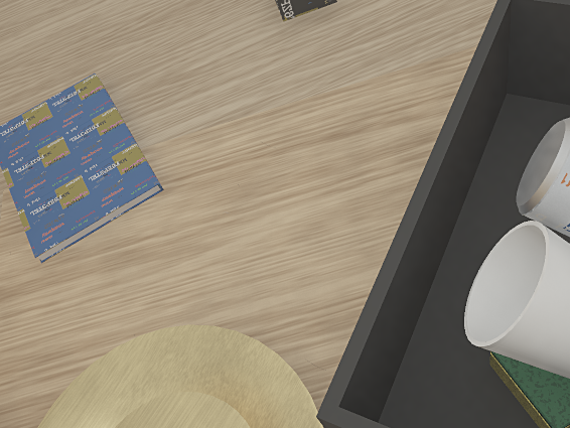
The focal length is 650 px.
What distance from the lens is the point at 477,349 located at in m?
0.50

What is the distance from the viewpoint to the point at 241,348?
0.54 m

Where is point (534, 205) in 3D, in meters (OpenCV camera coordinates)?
(0.147, -0.005, 0.379)

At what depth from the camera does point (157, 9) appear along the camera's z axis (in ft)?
2.72

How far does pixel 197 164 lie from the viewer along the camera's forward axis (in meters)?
0.67

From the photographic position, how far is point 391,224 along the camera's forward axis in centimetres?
58.1

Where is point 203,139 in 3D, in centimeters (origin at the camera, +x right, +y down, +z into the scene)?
(-8.5, -7.8, 69.1)

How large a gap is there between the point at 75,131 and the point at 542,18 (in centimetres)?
48.9

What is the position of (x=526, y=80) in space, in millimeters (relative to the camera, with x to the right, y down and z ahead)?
(224, -125, 596)

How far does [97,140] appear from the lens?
2.332ft

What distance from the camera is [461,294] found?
526mm

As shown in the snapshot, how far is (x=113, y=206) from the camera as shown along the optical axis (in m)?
0.66

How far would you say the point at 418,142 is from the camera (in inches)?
24.44
